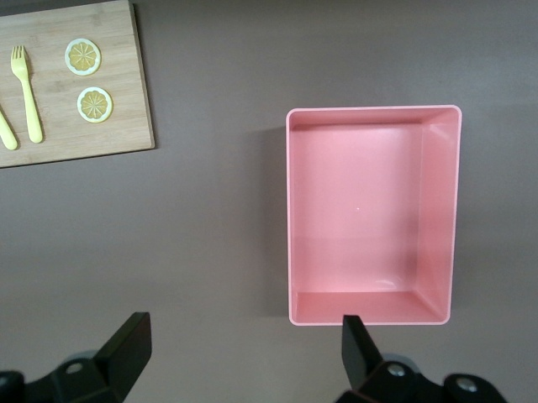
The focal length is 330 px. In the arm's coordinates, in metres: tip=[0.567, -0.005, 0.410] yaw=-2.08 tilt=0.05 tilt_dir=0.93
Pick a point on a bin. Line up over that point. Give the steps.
Bin: at (289, 211)
Going straight down, the gripper lands at: (275, 211)
Gap right in the picture ≈ 0.024 m
Gap up in the picture ≈ 0.015 m
Picture right, in the arm's axes = (cos(yaw), sin(yaw)) = (cos(-2.08), sin(-2.08)) = (-0.487, -0.873)
Picture up, in the arm's axes = (-sin(yaw), cos(yaw)) = (0.873, -0.487)
Move = gap right × picture right + gap up × picture up = 0.024 × (-0.487, -0.873) + 0.015 × (0.873, -0.487) = (0.001, -0.028) m
Target = tip + move = (0.567, -0.005) + (0.001, -0.028) = (0.568, -0.033) m
Length of the move = √(0.001² + (-0.028)²) = 0.028 m
Lined up already (within 0.02 m)? 0.028 ≥ 0.02, so no
